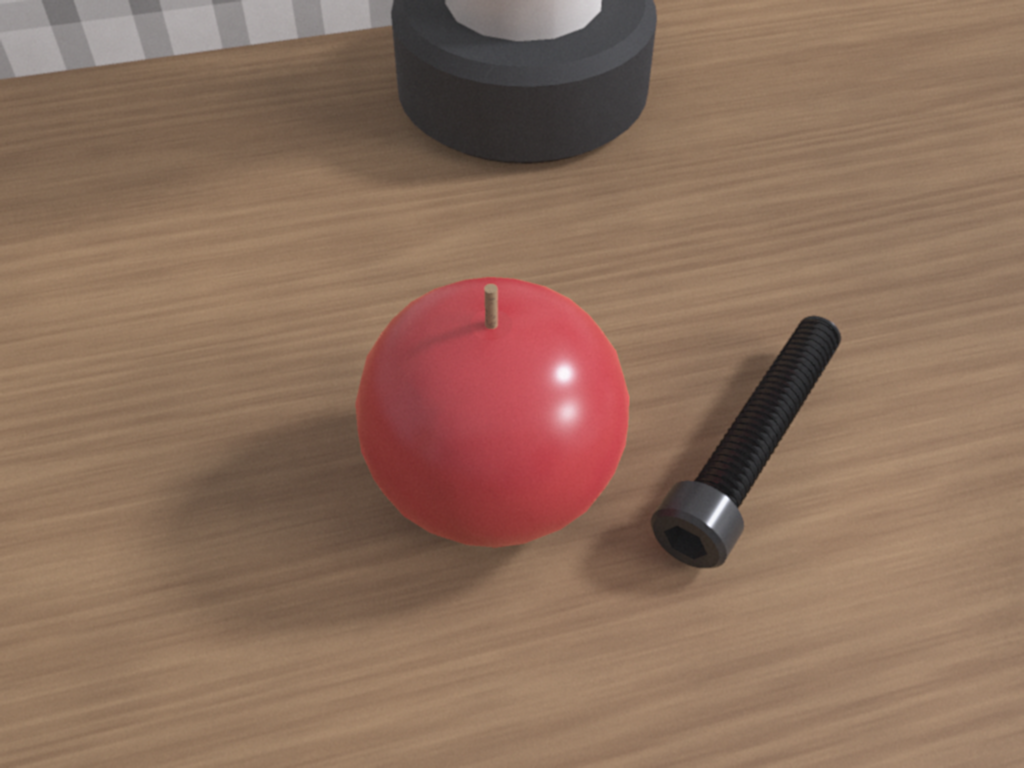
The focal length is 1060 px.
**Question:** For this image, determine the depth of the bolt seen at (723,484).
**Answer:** About 23.7 centimetres.

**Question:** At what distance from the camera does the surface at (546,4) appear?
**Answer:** About 30.7 centimetres.

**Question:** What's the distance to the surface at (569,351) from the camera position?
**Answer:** About 21.2 centimetres.

